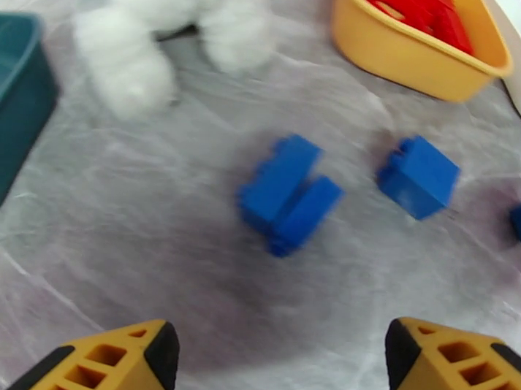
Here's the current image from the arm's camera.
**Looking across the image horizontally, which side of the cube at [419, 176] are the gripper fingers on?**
left

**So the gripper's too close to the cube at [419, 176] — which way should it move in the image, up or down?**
down

